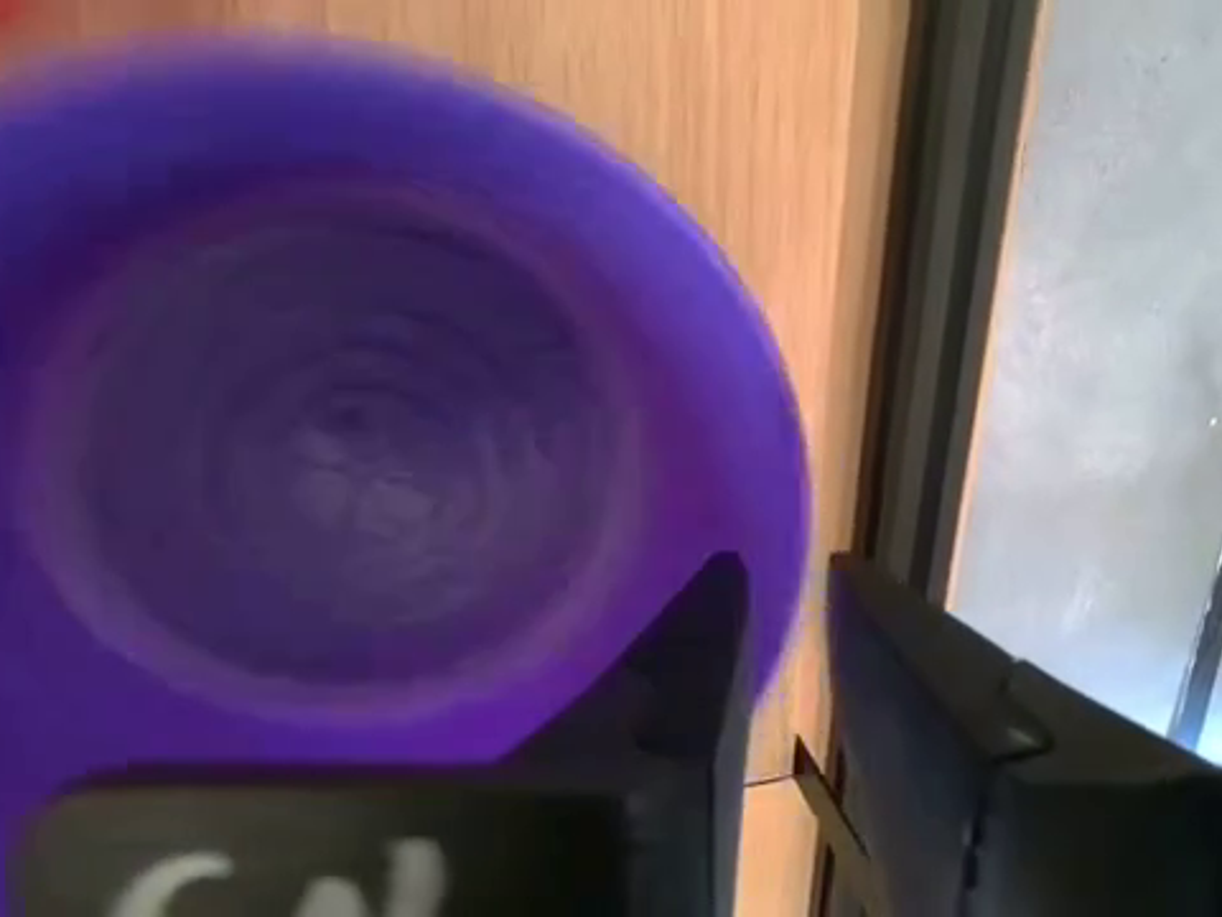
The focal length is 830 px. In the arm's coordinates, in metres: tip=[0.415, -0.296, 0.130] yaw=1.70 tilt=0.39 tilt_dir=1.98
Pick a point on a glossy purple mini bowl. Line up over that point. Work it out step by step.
Glossy purple mini bowl: pixel (337, 421)
Going straight down, the gripper lands at: (661, 494)
Gap right in the image ≈ -0.054 m
Gap up in the image ≈ 0.014 m
Image right, in the arm's axes = (cos(yaw), sin(yaw)) = (cos(1.70), sin(1.70)) = (-0.129, 0.992)
Image up, in the arm's axes = (-sin(yaw), cos(yaw)) = (-0.992, -0.129)
Move = gap right · image right + gap up · image up = -0.054 · (-0.129, 0.992) + 0.014 · (-0.992, -0.129) = (-0.007, -0.055) m
New position = tip + move = (0.415, -0.296) + (-0.007, -0.055) = (0.408, -0.351) m
Length of the move = √((-0.007)² + (-0.055)²) = 0.055 m
Lined up before moving (within 0.02 m)? 0.055 ≥ 0.02, so no
